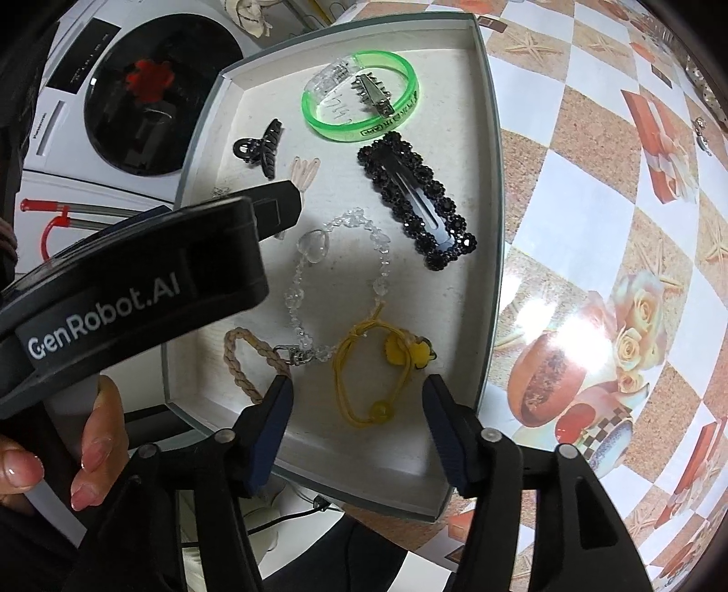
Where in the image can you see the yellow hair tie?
[364,378]

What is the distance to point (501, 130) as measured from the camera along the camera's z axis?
121mm

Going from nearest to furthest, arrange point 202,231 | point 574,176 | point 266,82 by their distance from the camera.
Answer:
point 202,231
point 574,176
point 266,82

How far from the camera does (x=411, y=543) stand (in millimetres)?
141

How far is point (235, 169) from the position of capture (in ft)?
0.609

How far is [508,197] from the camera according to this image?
4.86 inches

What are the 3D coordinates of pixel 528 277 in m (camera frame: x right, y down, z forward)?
(0.087, -0.017, 0.121)

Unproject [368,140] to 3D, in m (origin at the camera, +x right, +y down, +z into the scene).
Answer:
(0.007, -0.101, 0.145)

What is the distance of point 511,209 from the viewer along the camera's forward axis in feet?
0.405

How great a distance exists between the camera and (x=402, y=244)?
14.0cm

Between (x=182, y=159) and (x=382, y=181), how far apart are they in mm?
796

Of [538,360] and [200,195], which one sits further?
[200,195]

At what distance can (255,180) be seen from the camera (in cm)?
17.7

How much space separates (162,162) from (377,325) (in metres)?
0.811

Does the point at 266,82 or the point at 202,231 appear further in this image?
the point at 266,82

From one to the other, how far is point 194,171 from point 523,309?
0.794ft

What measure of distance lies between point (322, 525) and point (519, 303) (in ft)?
3.312

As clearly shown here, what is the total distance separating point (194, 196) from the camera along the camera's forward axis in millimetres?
179
